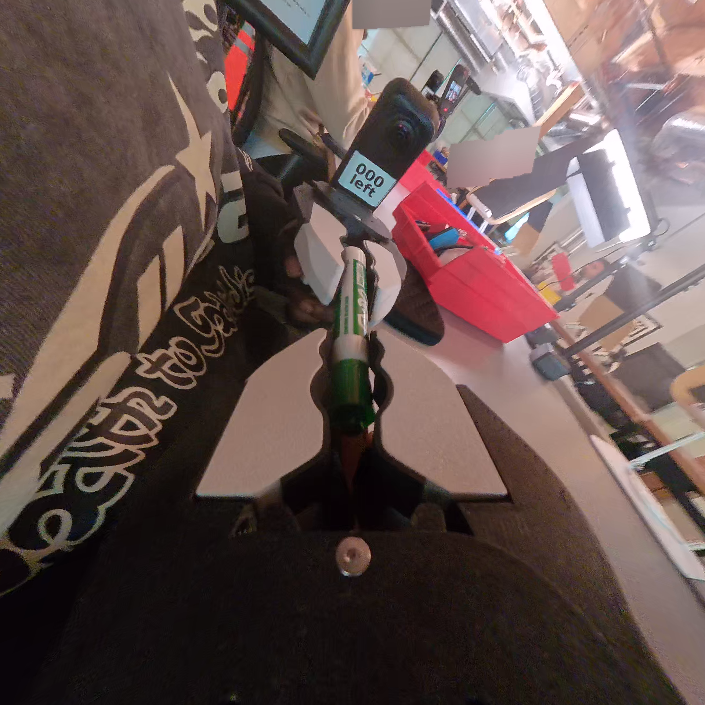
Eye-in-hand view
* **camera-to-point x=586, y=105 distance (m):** 4.21
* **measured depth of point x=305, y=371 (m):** 0.10
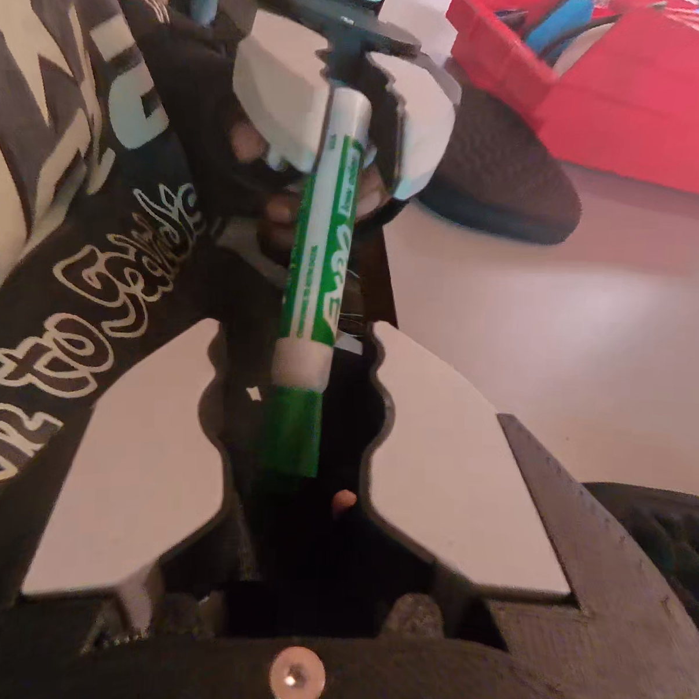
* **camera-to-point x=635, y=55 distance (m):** 0.33
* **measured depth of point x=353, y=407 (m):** 0.17
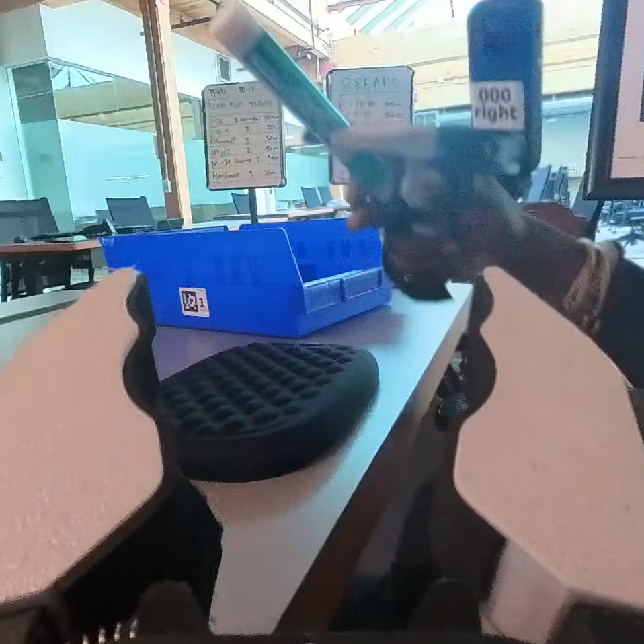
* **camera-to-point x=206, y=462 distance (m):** 0.25
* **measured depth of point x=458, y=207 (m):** 0.32
